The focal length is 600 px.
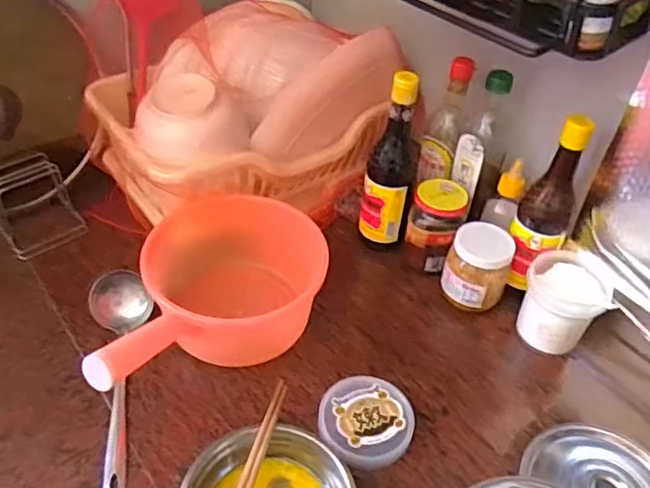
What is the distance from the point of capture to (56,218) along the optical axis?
2.908ft

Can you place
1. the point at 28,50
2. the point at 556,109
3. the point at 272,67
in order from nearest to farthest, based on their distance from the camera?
the point at 556,109
the point at 272,67
the point at 28,50

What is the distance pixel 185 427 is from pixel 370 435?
19.9 cm

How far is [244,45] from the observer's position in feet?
2.729

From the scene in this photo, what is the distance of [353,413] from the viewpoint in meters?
0.660

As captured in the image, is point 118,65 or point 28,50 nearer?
point 118,65

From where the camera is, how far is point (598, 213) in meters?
0.764

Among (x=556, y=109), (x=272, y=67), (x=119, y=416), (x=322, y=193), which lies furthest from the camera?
(x=322, y=193)

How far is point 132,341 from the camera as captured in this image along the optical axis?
1.900 feet

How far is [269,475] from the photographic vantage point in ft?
1.984

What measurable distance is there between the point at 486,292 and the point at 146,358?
16.74 inches

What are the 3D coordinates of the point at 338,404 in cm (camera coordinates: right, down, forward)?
(1.5, 17.8, 66.5)

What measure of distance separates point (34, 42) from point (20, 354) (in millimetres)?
591

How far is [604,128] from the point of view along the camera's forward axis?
71.8cm

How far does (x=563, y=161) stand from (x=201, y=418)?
1.671ft

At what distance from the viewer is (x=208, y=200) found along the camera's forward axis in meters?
0.747

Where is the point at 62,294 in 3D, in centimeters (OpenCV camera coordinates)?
(-33.5, 6.4, 77.0)

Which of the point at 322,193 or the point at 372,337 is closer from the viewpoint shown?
the point at 372,337

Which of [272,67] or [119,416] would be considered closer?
[119,416]

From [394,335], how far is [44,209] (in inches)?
20.82

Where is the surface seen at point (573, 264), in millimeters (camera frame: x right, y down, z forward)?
(317, 27, 766)

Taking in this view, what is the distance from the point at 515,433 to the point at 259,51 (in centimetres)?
58.8

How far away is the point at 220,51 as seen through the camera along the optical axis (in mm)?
825
